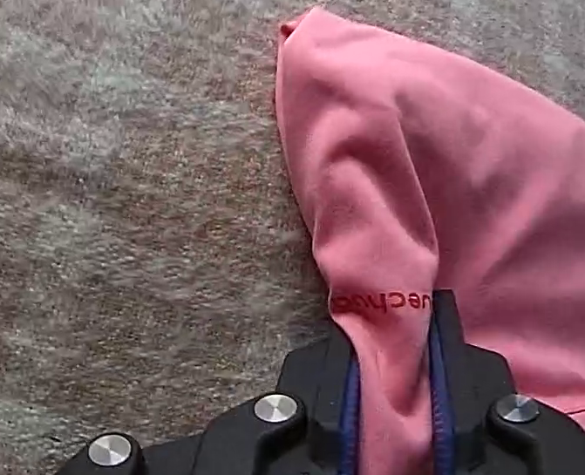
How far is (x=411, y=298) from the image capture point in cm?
10.9

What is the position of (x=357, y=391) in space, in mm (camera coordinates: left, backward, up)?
(-11, -92, -27)

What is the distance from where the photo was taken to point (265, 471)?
7.3 centimetres

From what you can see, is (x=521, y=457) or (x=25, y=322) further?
(x=25, y=322)

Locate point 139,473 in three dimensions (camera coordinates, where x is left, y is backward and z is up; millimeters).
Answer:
(24, -73, -36)

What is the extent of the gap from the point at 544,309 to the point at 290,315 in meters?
0.070

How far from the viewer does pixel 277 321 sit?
124 mm

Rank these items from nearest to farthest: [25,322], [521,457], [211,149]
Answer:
[521,457] → [25,322] → [211,149]

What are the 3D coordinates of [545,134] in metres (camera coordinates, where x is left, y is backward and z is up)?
(-0.072, -0.140, 0.029)

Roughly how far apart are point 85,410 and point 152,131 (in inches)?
2.50

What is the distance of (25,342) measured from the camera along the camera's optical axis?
0.328ft

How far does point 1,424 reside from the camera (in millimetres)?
94

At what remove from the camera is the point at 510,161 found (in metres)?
0.133

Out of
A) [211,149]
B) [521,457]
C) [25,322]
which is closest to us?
[521,457]

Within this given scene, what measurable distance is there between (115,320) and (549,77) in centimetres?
16.8

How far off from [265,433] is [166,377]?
4.1 cm

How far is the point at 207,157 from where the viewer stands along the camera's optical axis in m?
0.124

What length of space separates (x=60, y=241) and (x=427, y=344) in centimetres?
7.9

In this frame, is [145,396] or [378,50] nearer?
[145,396]

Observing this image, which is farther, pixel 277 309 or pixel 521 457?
pixel 277 309

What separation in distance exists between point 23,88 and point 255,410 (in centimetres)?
8.5

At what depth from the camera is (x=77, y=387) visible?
10.3cm

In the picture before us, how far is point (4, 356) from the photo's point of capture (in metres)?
0.097
